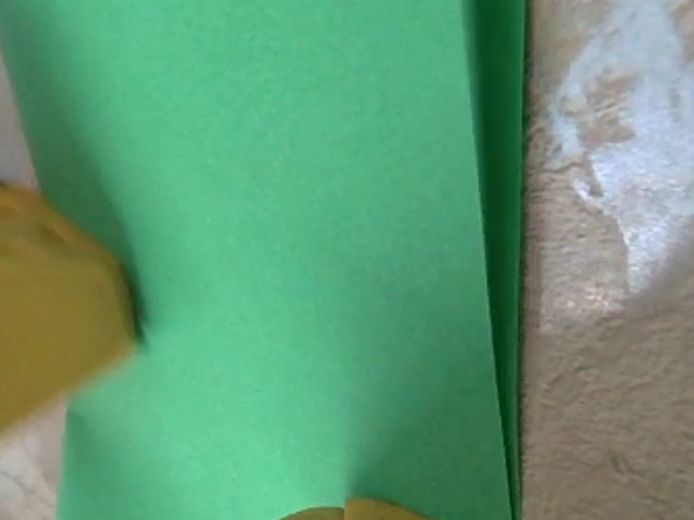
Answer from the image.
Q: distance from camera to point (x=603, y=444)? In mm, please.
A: The depth is 64 mm.
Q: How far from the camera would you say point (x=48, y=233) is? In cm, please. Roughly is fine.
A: That's 12 cm.
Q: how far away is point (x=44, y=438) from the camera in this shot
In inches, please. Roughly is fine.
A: It's 7 in away.
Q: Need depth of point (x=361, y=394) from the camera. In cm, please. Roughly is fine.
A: I'd say 8 cm.
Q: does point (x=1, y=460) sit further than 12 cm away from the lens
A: Yep.
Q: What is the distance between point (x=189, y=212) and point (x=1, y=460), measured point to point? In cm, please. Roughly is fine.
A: I'd say 16 cm.
